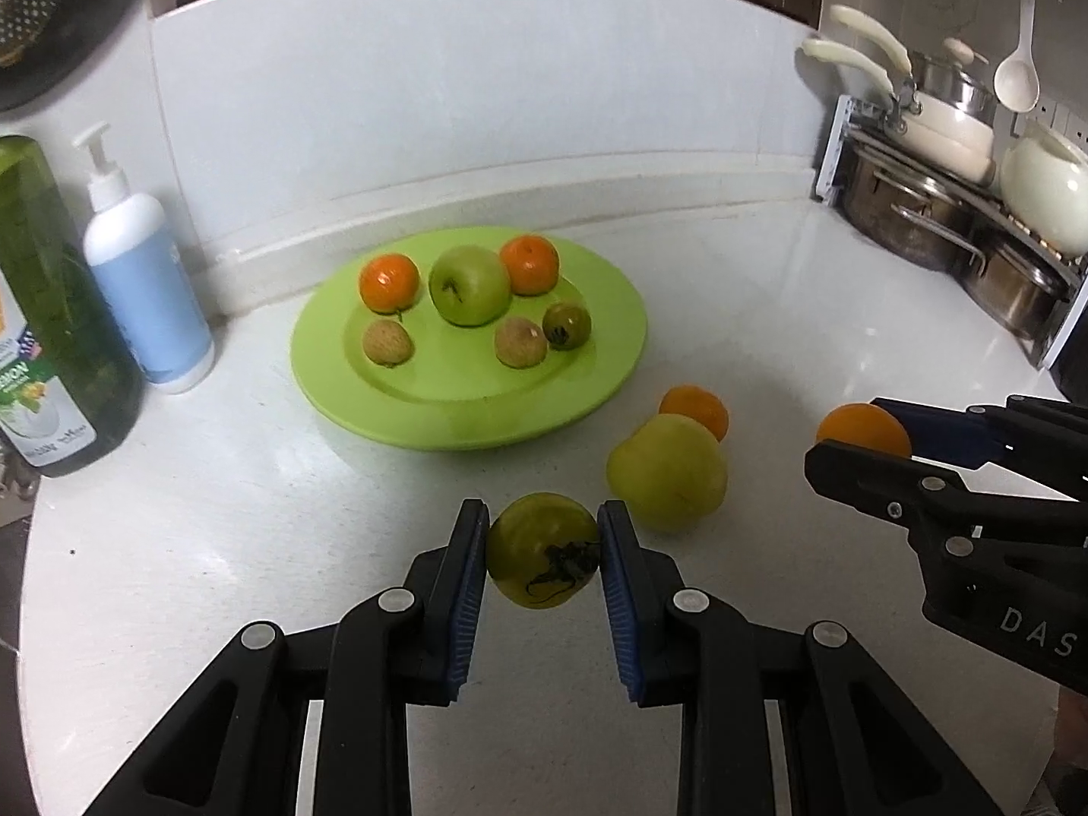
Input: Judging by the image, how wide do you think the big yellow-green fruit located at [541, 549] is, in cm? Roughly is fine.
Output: Just about 3 centimetres.
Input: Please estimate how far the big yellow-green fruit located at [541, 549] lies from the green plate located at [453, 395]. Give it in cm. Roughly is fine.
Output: About 16 centimetres, straight-line.
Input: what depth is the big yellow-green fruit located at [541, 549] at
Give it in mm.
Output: Estimated at 104 millimetres.
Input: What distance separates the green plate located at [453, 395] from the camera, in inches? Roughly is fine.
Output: 10 inches.
